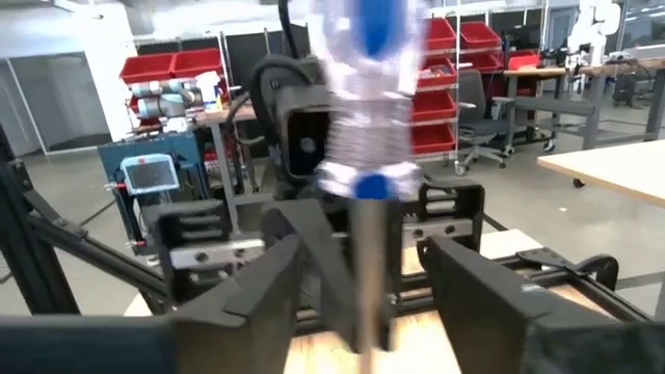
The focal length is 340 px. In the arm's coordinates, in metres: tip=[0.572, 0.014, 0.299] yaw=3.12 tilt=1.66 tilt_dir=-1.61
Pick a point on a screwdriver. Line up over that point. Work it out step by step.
Screwdriver: at (364, 125)
Going straight down, the gripper lands at: (373, 296)
Gap right in the picture ≈ 0.003 m
Gap up in the picture ≈ -0.018 m (measured in the arm's xy plane; from this camera angle, the point appears above the landing spot)
Picture right, in the arm's axes = (cos(yaw), sin(yaw)) = (cos(3.12), sin(3.12)) = (-1.000, 0.022)
Picture up, in the arm's axes = (-sin(yaw), cos(yaw)) = (-0.022, -1.000)
Move = gap right × picture right + gap up × picture up = 0.003 × (-1.000, 0.022) + (-0.018) × (-0.022, -1.000) = (-0.003, 0.018) m
Goal = tip + move = (0.572, 0.014) + (-0.003, 0.018) = (0.569, 0.032) m
Distance to move = √((-0.003)² + 0.018²) = 0.018 m
Lined up before the move (within 0.02 m)? 0.018 < 0.02, so yes
